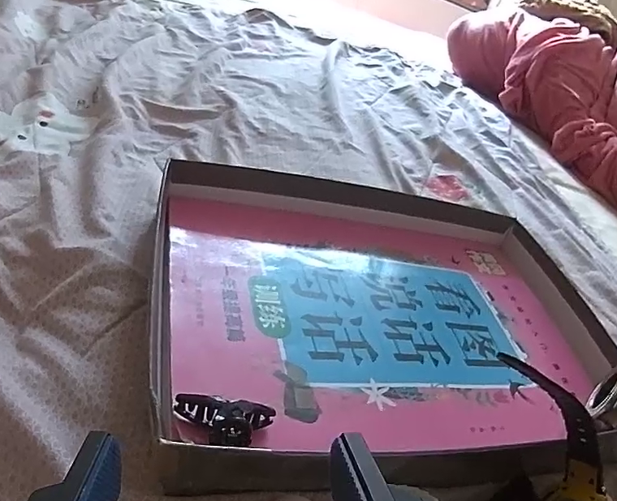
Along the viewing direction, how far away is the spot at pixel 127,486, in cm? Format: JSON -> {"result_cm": 16.6}
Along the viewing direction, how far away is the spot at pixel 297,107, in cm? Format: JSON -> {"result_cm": 57.9}
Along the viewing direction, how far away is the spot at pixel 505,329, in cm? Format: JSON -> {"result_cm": 33.1}
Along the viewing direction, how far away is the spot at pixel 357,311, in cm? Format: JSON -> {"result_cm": 29.5}
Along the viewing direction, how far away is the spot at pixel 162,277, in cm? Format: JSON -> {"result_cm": 24.0}
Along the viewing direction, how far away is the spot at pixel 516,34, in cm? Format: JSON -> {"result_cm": 102.0}
